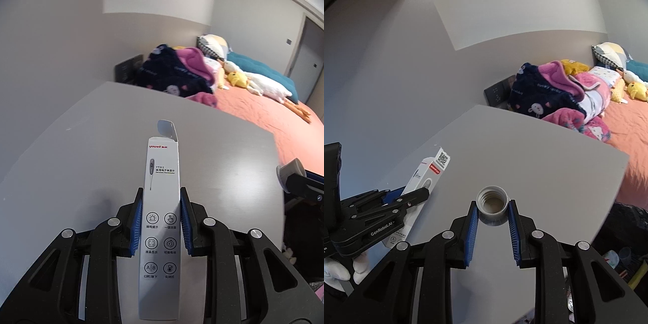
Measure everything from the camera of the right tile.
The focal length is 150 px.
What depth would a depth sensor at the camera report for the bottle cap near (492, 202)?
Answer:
0.121 metres
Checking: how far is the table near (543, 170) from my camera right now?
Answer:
0.251 metres
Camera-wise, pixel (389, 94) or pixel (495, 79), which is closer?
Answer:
pixel (389, 94)
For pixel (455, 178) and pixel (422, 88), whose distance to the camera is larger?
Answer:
pixel (422, 88)
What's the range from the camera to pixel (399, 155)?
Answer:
0.437 metres
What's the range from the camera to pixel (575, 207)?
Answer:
0.186 metres
